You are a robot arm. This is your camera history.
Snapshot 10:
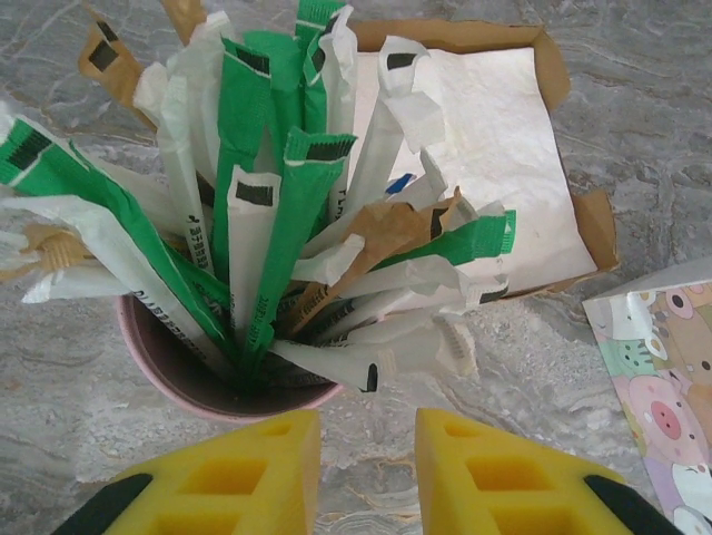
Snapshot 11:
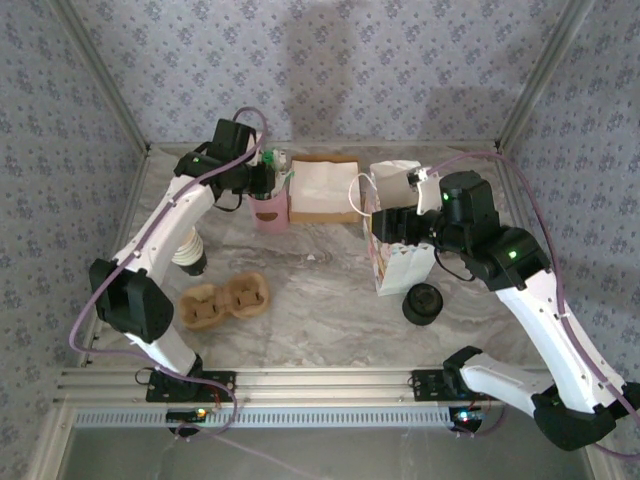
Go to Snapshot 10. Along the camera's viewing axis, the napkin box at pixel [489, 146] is 35 centimetres out.
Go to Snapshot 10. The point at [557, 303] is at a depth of 37 centimetres.
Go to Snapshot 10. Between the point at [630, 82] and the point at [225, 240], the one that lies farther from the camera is the point at [630, 82].
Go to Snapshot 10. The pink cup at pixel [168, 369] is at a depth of 17 centimetres.
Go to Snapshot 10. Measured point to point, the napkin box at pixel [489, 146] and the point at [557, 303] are 14 centimetres apart.
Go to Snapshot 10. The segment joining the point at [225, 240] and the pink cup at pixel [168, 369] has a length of 6 centimetres.
